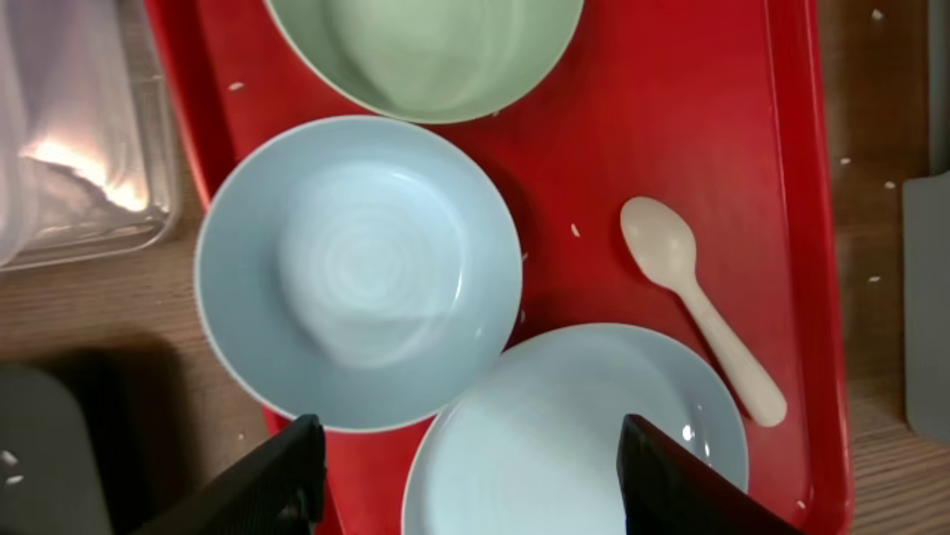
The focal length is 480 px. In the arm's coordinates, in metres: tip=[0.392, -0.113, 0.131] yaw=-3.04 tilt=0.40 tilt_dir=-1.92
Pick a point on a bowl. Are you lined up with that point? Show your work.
Bowl: pixel (358, 259)
Where the gripper would land: (422, 310)
Offset right in the image ≈ -0.029 m
Offset up in the image ≈ 0.025 m
Image right, in the arm's axes = (cos(yaw), sin(yaw)) = (cos(-3.04), sin(-3.04)) = (-0.995, -0.101)
Image up, in the arm's axes = (-sin(yaw), cos(yaw)) = (0.101, -0.995)
Move = offset right × image right + offset up × image up = -0.029 × (-0.995, -0.101) + 0.025 × (0.101, -0.995) = (0.031, -0.022) m
Target = tip + move = (0.392, -0.113) + (0.031, -0.022) = (0.423, -0.135) m
Length of the move = √(0.031² + (-0.022)²) = 0.038 m
Lined up (within 0.02 m)? 0.038 ≥ 0.02, so no
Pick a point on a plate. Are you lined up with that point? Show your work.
Plate: pixel (512, 474)
Where the gripper would land: (422, 310)
Offset right in the image ≈ 0.048 m
Offset up in the image ≈ -0.089 m
Image right, in the arm's axes = (cos(yaw), sin(yaw)) = (cos(-3.04), sin(-3.04)) = (-0.995, -0.101)
Image up, in the arm's axes = (-sin(yaw), cos(yaw)) = (0.101, -0.995)
Move = offset right × image right + offset up × image up = 0.048 × (-0.995, -0.101) + (-0.089) × (0.101, -0.995) = (-0.057, 0.084) m
Target = tip + move = (0.392, -0.113) + (-0.057, 0.084) = (0.335, -0.029) m
Length of the move = √((-0.057)² + 0.084²) = 0.102 m
Lined up (within 0.02 m)? 0.102 ≥ 0.02, so no
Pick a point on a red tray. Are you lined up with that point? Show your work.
Red tray: pixel (671, 116)
Where the gripper would land: (422, 310)
Offset right in the image ≈ 0.128 m
Offset up in the image ≈ 0.098 m
Image right, in the arm's axes = (cos(yaw), sin(yaw)) = (cos(-3.04), sin(-3.04)) = (-0.995, -0.101)
Image up, in the arm's axes = (-sin(yaw), cos(yaw)) = (0.101, -0.995)
Move = offset right × image right + offset up × image up = 0.128 × (-0.995, -0.101) + 0.098 × (0.101, -0.995) = (-0.117, -0.110) m
Target = tip + move = (0.392, -0.113) + (-0.117, -0.110) = (0.275, -0.223) m
Length of the move = √((-0.117)² + (-0.110)²) = 0.161 m
Lined up (within 0.02 m)? 0.161 ≥ 0.02, so no
